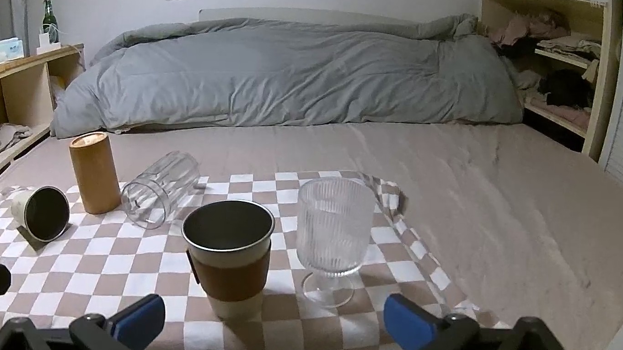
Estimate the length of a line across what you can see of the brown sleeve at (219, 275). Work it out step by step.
Real size ≈ 6.9 cm
Edges: (194, 276), (267, 274)
Size in the image = √((267 − 194)² + (276 − 274)²) = 73 px
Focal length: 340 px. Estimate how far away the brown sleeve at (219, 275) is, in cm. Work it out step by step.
Distance from the camera = focal length × real size ÷ size in the image = 340 × 6.9 ÷ 73 = 32.1 cm
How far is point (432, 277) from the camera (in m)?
0.47
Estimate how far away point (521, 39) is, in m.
1.12
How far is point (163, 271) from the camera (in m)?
0.40
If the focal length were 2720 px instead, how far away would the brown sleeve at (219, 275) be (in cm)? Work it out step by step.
Distance from the camera = focal length × real size ÷ size in the image = 2720 × 6.9 ÷ 73 = 257.1 cm
